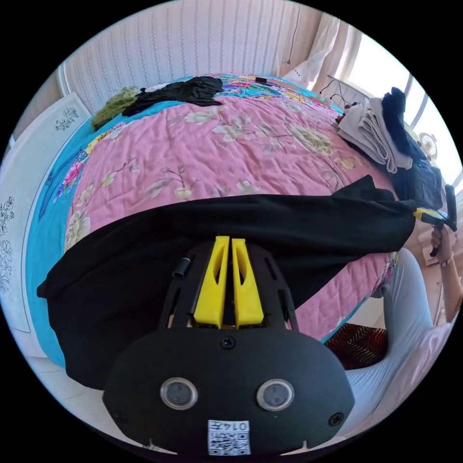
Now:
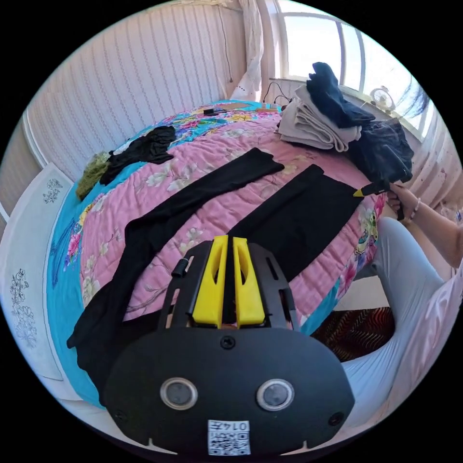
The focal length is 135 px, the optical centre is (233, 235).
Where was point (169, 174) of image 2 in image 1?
[215, 117]
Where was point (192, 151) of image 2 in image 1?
[245, 105]
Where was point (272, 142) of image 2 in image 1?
[330, 132]
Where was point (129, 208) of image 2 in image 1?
[156, 139]
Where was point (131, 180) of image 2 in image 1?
[163, 113]
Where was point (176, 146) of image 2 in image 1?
[225, 97]
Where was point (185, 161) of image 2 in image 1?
[238, 111]
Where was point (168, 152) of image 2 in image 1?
[214, 98]
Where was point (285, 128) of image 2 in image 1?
[346, 126]
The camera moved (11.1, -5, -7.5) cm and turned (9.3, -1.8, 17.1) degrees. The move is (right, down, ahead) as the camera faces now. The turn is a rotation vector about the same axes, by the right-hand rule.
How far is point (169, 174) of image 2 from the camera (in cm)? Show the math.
In image 1: (215, 117)
Lens distortion: too large to triangulate
Depth ~ 48.9 cm
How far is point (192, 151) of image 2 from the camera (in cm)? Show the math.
In image 1: (245, 105)
Lens distortion: too large to triangulate
Depth ~ 54.3 cm
